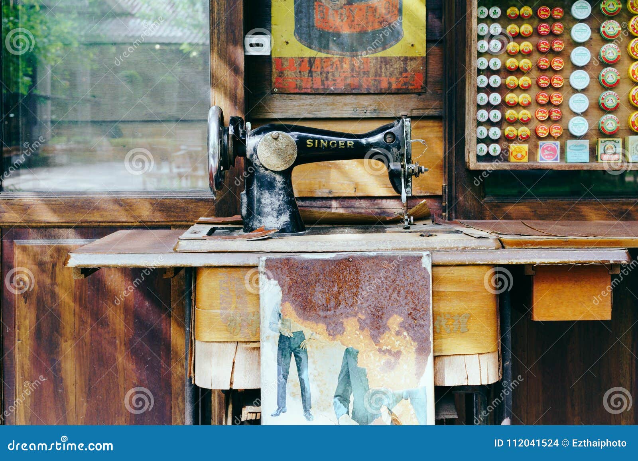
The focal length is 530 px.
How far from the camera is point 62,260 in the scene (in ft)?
7.36

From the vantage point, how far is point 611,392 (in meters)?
2.32

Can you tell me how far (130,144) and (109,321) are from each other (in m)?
0.77

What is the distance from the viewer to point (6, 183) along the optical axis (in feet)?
7.43

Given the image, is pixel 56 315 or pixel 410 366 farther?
pixel 56 315

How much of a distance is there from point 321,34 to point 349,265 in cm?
121

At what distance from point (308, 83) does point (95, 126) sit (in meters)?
0.94

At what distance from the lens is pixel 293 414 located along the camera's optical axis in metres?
1.53

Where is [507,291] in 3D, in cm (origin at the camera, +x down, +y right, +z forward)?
(20, 60, 169)

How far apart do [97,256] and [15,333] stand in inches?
44.4

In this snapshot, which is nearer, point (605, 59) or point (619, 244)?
point (619, 244)

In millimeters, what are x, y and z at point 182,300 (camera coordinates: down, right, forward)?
(302, -589, 2262)

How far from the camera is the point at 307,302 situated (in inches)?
59.7

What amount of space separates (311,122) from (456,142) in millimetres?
630

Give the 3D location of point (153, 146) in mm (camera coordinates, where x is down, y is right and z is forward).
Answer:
(-366, -719, 2287)

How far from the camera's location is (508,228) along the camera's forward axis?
69.2 inches

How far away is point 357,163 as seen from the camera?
90.8 inches

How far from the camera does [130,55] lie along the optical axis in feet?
7.43

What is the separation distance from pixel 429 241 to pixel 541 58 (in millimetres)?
1092

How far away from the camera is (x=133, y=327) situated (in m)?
2.27

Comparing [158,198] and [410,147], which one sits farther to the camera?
[158,198]
